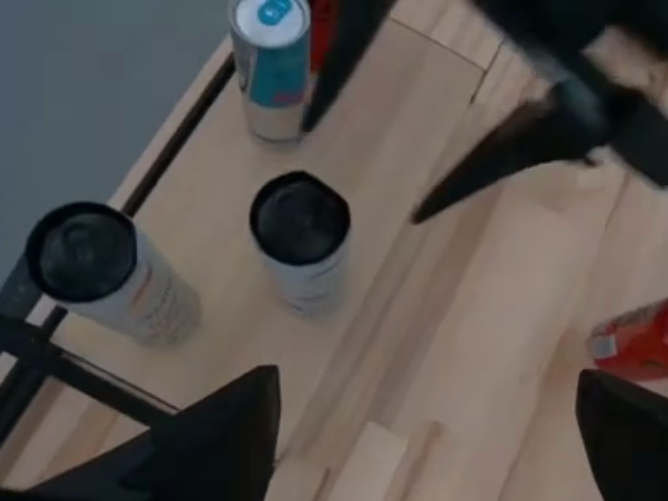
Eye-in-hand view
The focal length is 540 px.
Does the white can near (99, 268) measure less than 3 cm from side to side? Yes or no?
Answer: no
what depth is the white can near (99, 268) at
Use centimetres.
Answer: 27.2 cm
